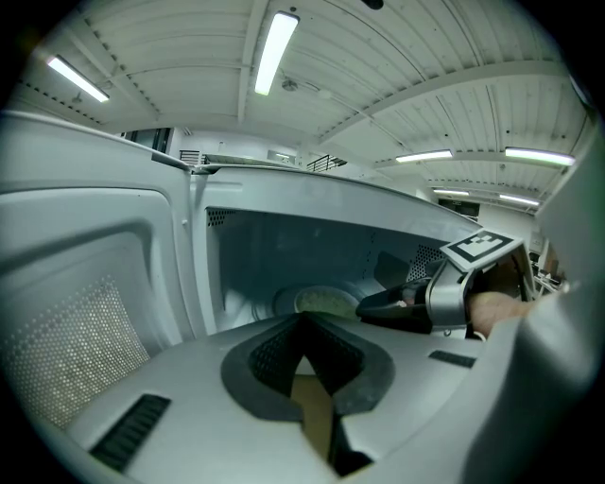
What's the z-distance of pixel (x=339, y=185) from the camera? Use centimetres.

Somewhere near 10.5 cm.

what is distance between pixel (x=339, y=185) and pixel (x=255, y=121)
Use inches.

approx 145.7 in

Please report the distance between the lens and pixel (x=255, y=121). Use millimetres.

Somewhere near 2519 mm.

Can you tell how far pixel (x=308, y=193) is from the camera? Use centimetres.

I'd say 10.6 cm.

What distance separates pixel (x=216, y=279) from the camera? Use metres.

It's about 0.144 m away.

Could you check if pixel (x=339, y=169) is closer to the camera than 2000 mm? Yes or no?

no

